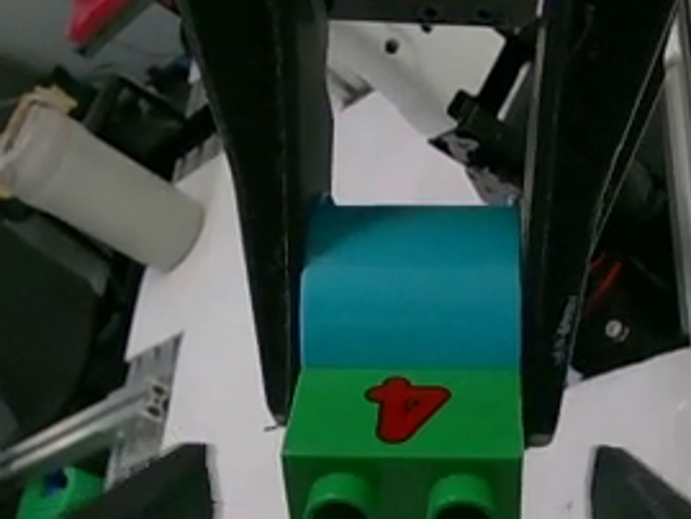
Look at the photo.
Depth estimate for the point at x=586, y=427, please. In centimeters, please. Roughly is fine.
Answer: Estimated at 53cm.
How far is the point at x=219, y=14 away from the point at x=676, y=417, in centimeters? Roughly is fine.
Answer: About 41cm.
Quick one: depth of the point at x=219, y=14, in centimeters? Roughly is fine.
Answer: It's about 14cm away.
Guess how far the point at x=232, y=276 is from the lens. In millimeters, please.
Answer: The camera is 907mm from the point at x=232, y=276.
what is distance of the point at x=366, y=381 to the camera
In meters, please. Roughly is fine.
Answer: About 0.14m from the camera.
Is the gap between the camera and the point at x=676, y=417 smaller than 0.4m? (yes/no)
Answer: no
